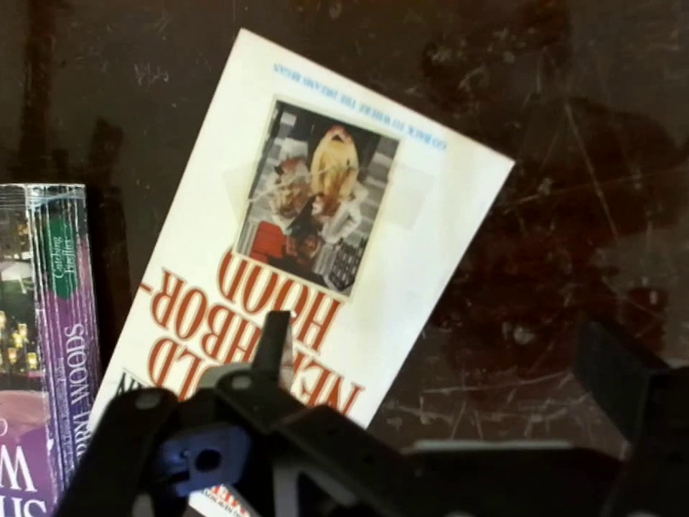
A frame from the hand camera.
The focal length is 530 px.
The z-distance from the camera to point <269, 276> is 8.4 in.
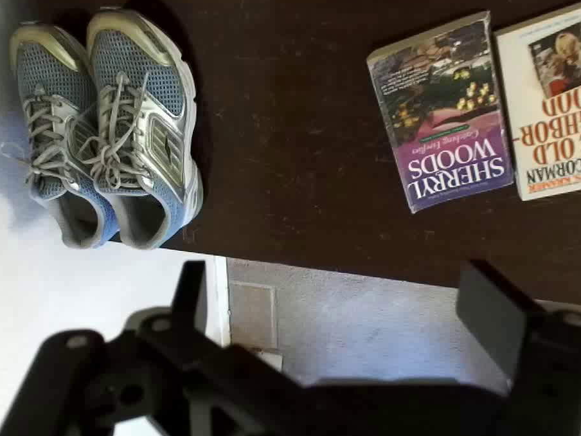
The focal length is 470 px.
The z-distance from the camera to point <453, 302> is 64.0 in.
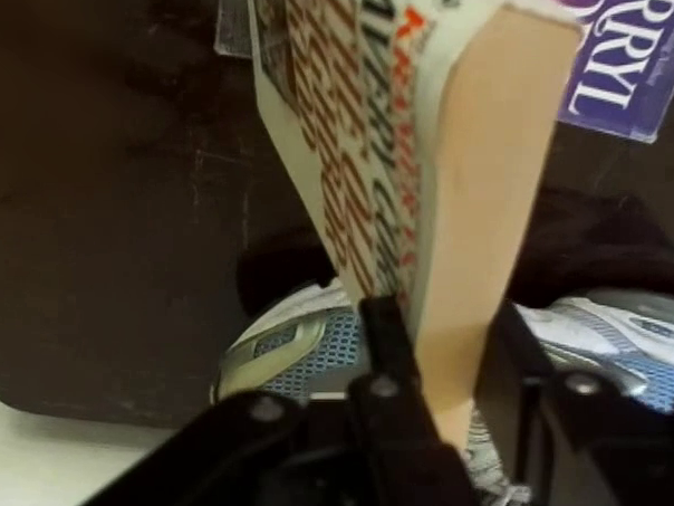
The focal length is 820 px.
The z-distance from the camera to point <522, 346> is 5.8 in.
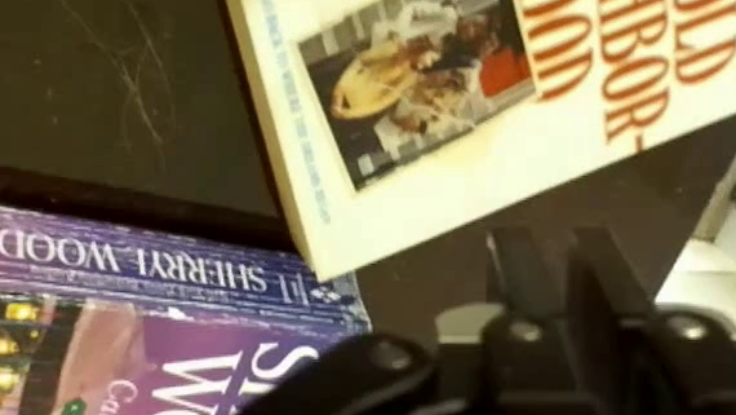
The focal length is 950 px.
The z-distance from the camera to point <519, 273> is 5.9 in.
